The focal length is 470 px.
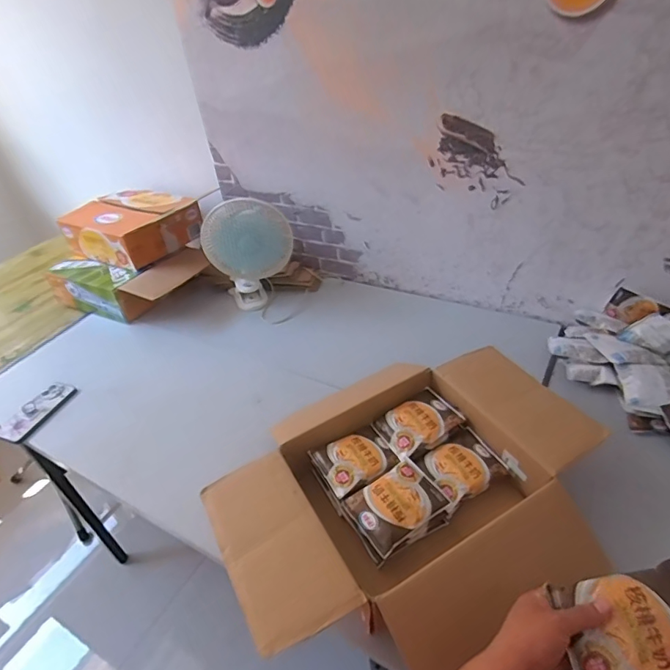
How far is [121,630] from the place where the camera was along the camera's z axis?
1814mm

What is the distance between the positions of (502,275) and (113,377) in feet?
3.09

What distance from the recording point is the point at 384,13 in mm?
891

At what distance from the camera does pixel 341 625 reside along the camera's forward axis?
2.055 feet

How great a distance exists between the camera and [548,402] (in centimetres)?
75.3

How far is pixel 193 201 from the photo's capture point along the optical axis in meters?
1.34

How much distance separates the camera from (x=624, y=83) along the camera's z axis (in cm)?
76.7

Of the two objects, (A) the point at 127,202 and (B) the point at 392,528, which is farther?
(A) the point at 127,202

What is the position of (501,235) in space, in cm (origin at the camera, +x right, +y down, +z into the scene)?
(37.0, -22.1, 103.8)

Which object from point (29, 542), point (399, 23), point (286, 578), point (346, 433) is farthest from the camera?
point (29, 542)

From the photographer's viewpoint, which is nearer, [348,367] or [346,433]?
[346,433]

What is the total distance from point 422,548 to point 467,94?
0.82 meters

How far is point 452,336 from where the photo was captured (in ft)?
3.96

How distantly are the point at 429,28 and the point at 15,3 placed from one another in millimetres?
1146

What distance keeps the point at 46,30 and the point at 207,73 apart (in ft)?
1.69

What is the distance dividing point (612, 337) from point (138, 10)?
131.5 cm

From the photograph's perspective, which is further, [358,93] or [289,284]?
[289,284]

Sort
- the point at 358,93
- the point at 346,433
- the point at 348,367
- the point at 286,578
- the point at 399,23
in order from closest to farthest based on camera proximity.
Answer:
the point at 286,578
the point at 346,433
the point at 399,23
the point at 358,93
the point at 348,367

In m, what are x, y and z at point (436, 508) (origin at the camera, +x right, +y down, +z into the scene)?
(0.150, 0.256, 0.688)

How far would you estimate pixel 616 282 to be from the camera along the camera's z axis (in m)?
0.96

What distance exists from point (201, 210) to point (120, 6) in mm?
517

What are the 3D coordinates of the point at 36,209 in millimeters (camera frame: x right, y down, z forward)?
(-1319, -555, 2056)

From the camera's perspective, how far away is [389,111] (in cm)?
100.1
